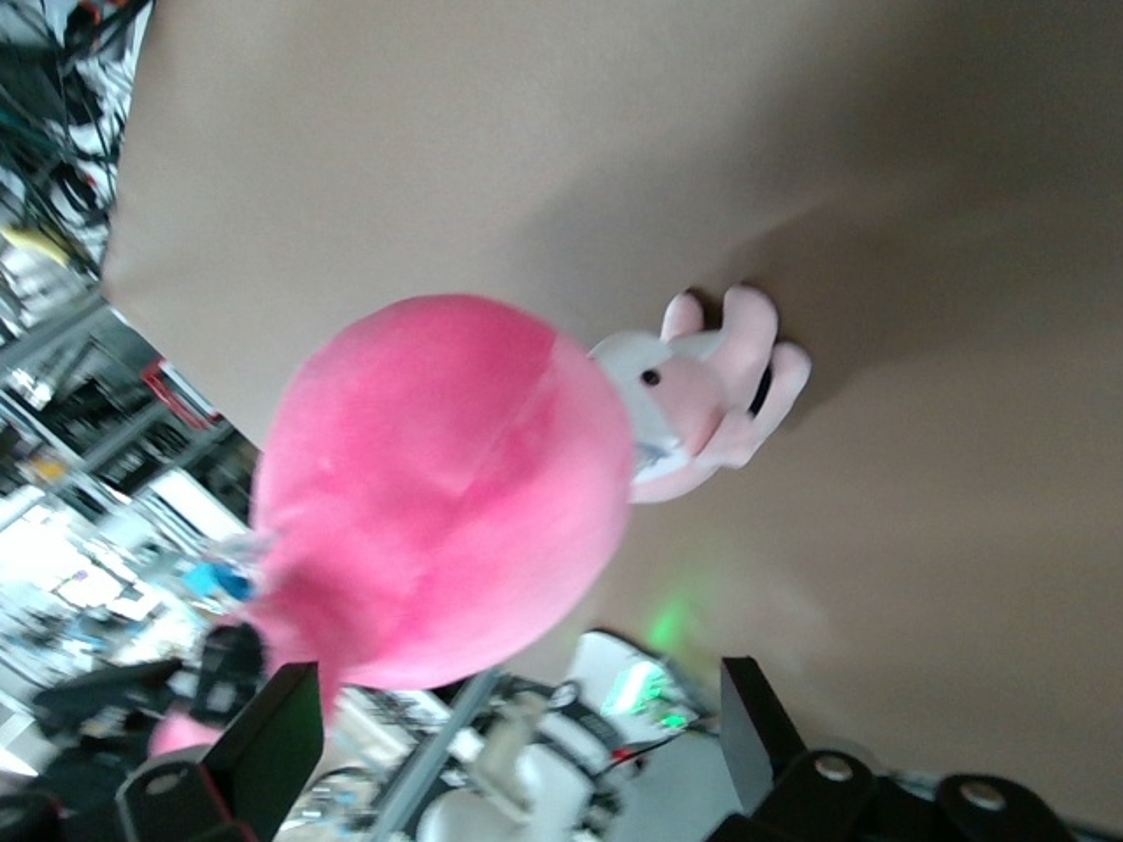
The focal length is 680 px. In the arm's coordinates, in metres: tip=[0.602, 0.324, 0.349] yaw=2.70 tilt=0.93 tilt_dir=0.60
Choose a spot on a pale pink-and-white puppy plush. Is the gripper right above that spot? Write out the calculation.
Pale pink-and-white puppy plush: pixel (702, 395)
Spot straight below the gripper: (913, 102)
Offset right in the image ≈ -0.041 m
Offset up in the image ≈ -0.147 m
Image right, in the arm's axes = (cos(yaw), sin(yaw)) = (cos(2.70), sin(2.70)) = (-0.904, 0.427)
Image up, in the arm's axes = (-sin(yaw), cos(yaw)) = (-0.427, -0.904)
Move = offset right * image right + offset up * image up = -0.041 * (-0.904, 0.427) + (-0.147) * (-0.427, -0.904) = (0.100, 0.115) m
Goal = tip + move = (0.602, 0.324) + (0.100, 0.115) = (0.702, 0.439) m
Length of the move = sqrt(0.100^2 + 0.115^2) = 0.152 m
Lined up (within 0.02 m)? 0.152 >= 0.02, so no
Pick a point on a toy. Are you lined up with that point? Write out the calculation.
Toy: pixel (439, 507)
Spot straight below the gripper: (913, 102)
Offset right in the image ≈ -0.090 m
Offset up in the image ≈ -0.083 m
Image right, in the arm's axes = (cos(yaw), sin(yaw)) = (cos(2.70), sin(2.70)) = (-0.904, 0.427)
Image up, in the arm's axes = (-sin(yaw), cos(yaw)) = (-0.427, -0.904)
Move = offset right * image right + offset up * image up = -0.090 * (-0.904, 0.427) + (-0.083) * (-0.427, -0.904) = (0.117, 0.037) m
Goal = tip + move = (0.602, 0.324) + (0.117, 0.037) = (0.719, 0.361) m
Length of the move = sqrt(0.117^2 + 0.037^2) = 0.123 m
Lined up (within 0.02 m)? 0.123 >= 0.02, so no
